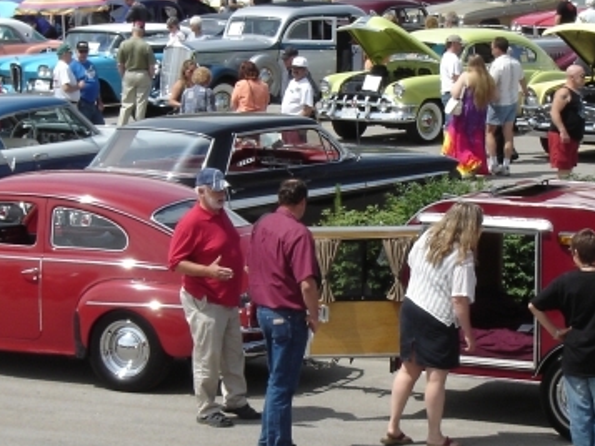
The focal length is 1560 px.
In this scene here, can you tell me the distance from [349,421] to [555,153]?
8.63m

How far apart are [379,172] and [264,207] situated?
156cm

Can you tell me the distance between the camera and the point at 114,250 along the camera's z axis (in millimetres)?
11764

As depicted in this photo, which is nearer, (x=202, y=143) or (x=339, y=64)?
(x=202, y=143)

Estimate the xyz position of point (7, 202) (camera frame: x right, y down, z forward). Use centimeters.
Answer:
(-227, -16, 1226)

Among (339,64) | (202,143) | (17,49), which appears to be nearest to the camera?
(202,143)

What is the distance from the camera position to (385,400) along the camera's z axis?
1164 centimetres

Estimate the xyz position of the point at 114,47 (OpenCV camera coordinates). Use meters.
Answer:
(-3.49, -3.34, 29.85)

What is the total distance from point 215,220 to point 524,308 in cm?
243

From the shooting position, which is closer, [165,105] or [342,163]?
[342,163]

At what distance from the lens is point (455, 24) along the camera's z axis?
29444mm

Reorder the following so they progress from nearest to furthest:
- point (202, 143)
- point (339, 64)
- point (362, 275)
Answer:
point (362, 275), point (202, 143), point (339, 64)

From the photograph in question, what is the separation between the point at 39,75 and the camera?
27.7 m

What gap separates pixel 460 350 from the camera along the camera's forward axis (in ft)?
34.9

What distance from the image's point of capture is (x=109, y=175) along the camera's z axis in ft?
41.1

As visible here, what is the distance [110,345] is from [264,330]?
7.43ft

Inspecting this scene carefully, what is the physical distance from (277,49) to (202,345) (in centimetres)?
1658

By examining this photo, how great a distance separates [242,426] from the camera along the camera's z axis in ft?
35.9

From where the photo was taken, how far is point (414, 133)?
78.0 ft

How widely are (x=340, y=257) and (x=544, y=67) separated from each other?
13720 millimetres

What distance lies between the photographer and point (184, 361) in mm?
12559

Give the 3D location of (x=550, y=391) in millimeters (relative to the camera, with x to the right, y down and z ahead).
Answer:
(1689, 1127, 10318)

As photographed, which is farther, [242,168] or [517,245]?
[242,168]
